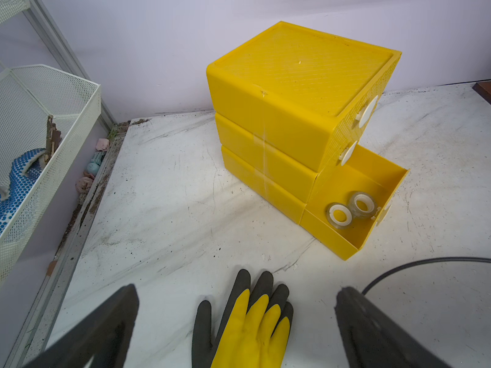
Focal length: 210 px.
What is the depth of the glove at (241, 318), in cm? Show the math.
Actual span ≈ 13.9 cm
Endpoints: (195, 318), (291, 318)
Apparent span = 291 - 195 = 96 px
Distance = focal length × actual span / apparent span = 210 × 13.9 / 96 = 30.4 cm
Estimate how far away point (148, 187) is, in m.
0.47
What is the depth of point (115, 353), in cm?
8.0
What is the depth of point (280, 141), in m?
0.28
